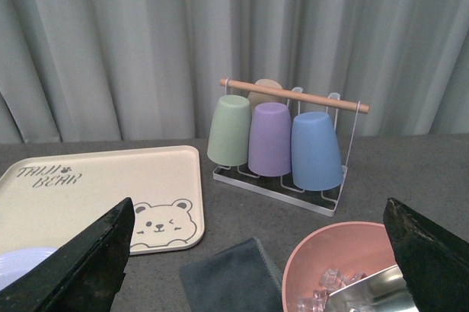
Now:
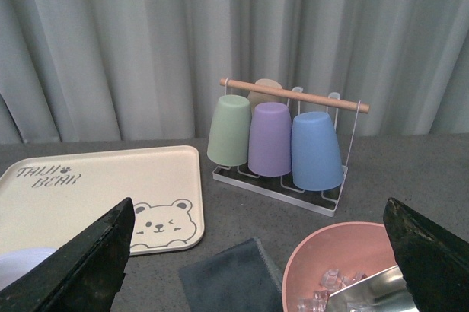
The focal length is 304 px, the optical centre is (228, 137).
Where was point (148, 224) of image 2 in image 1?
[148, 224]
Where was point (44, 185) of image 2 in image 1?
[45, 185]
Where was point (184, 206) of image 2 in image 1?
[184, 206]
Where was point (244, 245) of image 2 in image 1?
[244, 245]
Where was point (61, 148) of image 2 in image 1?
[61, 148]
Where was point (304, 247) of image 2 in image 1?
[304, 247]
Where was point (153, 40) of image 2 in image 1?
[153, 40]
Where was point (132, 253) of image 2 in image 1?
[132, 252]
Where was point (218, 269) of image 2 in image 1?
[219, 269]
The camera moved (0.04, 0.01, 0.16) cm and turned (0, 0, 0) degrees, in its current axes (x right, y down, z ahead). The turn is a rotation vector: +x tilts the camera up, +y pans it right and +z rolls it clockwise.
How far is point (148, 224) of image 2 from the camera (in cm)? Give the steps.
In image 1: (148, 224)
Lens distortion: small
Without the rotation = (148, 224) rotated by (0, 0, 0) degrees = (148, 224)
Disparity in x = 148 − 148 = 0 px, too small to triangulate
Estimated depth ≈ 48.4 cm
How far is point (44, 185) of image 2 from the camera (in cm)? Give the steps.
In image 1: (45, 185)
Lens distortion: small
Without the rotation = (45, 185) rotated by (0, 0, 0) degrees = (45, 185)
Disparity in x = 45 − 44 = 1 px, too small to triangulate
Estimated depth ≈ 57.6 cm
